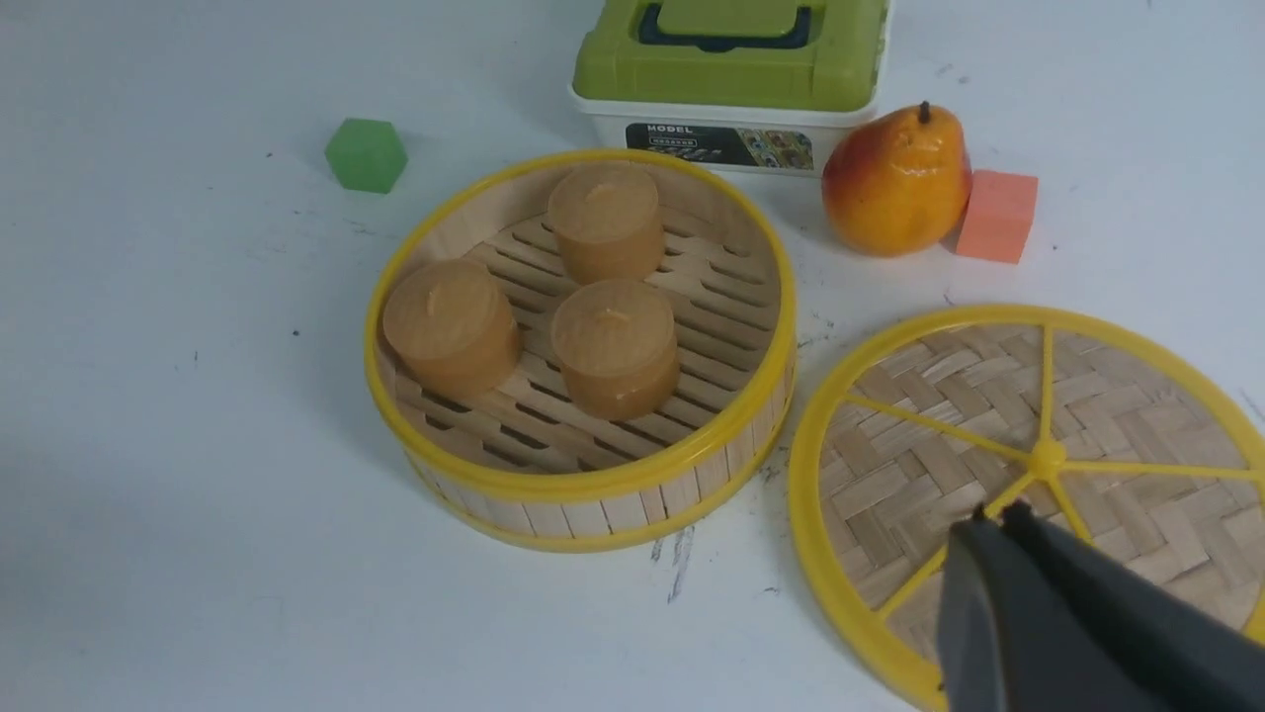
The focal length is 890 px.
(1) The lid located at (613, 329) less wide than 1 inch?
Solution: No
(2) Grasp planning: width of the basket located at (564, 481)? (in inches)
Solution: About 8 inches
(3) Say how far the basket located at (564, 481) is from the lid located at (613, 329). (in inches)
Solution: About 3 inches
